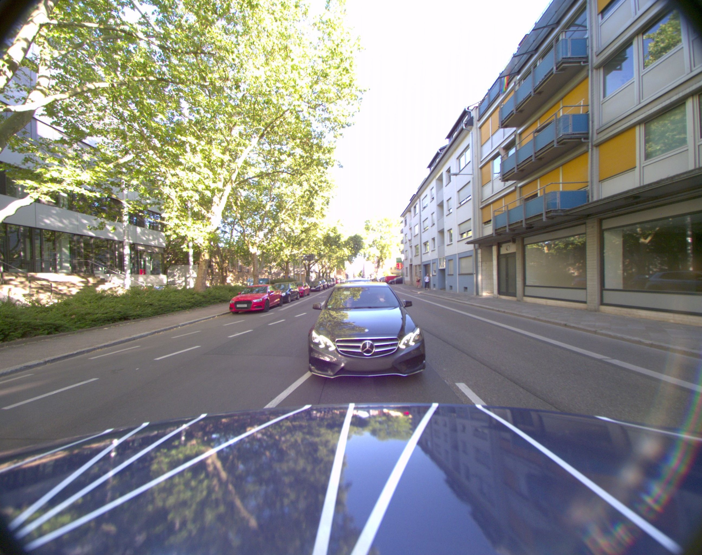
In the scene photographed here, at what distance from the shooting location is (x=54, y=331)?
23.5 ft

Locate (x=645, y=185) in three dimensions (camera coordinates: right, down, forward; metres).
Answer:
(8.85, -2.85, 7.43)

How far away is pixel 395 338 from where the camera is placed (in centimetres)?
356

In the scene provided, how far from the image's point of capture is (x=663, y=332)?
6468 millimetres

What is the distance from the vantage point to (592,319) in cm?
834

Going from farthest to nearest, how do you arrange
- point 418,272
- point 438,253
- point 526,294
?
point 418,272 > point 438,253 > point 526,294

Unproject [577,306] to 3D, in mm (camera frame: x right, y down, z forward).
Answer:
(8927, 1048, 9802)

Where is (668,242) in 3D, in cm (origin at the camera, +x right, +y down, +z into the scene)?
(1625, -191, 1267)

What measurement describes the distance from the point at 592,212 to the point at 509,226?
3548 mm

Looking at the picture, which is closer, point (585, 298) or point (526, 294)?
point (585, 298)

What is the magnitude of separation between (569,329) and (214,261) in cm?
4615

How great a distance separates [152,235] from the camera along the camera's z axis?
1030 inches

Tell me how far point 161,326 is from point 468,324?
37.4 feet

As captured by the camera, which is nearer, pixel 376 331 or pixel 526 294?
pixel 376 331

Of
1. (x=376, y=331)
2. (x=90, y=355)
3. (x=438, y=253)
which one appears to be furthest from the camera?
(x=438, y=253)

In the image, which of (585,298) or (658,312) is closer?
(658,312)

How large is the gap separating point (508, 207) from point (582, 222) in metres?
2.95

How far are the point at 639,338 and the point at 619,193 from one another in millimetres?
5095

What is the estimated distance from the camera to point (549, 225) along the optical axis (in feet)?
33.3

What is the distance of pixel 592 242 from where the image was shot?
8992 millimetres

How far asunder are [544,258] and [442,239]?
13599 mm

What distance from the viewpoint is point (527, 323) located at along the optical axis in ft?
29.5

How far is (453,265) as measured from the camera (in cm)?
2231
